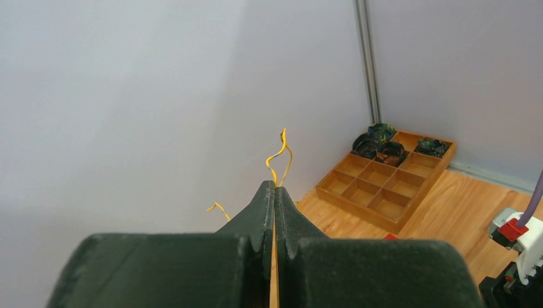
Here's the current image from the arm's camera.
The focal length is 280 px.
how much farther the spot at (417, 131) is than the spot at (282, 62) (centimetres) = 19.9
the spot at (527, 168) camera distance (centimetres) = 70.4
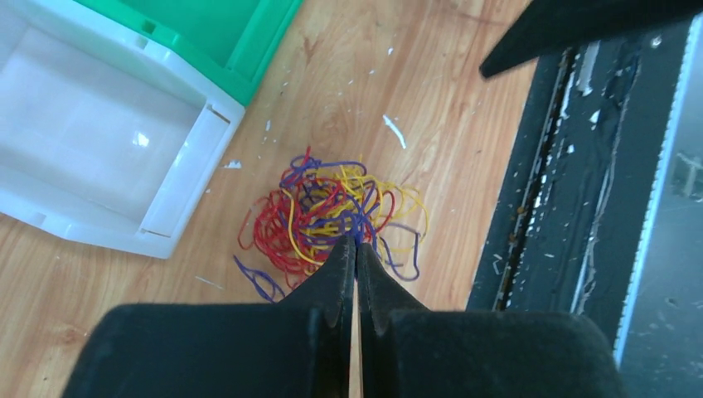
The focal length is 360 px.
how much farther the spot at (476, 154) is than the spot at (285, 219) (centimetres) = 5.3
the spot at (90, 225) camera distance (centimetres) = 20.0
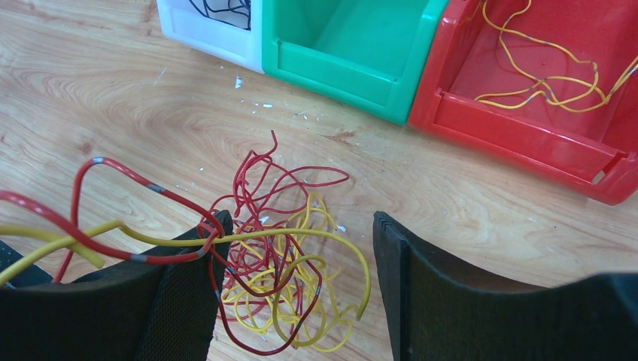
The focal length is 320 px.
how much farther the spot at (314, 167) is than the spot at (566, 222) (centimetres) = 5.6
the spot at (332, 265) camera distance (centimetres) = 22.4
